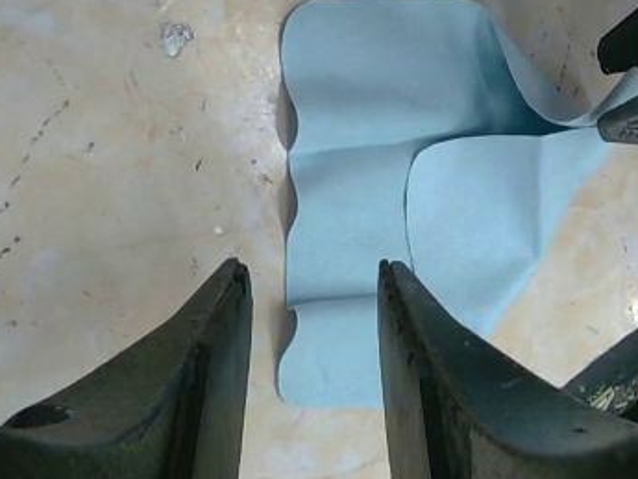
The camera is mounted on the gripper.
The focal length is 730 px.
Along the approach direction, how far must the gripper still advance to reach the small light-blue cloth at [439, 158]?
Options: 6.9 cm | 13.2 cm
6.9 cm
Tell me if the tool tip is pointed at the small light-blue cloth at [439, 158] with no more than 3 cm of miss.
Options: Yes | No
No
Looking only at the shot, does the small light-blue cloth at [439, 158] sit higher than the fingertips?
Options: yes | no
yes
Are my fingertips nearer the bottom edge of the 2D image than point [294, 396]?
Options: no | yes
no
